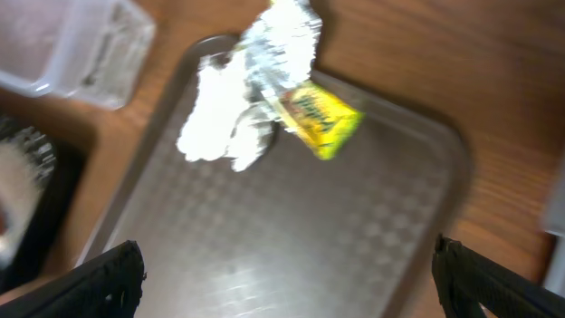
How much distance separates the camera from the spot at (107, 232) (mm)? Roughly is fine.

321

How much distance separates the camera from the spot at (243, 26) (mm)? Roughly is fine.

311

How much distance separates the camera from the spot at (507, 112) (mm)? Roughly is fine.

249

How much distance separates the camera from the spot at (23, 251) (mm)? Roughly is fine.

311

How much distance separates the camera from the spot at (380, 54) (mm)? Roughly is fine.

277

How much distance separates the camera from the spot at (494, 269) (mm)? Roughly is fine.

71

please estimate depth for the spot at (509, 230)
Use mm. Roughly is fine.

240

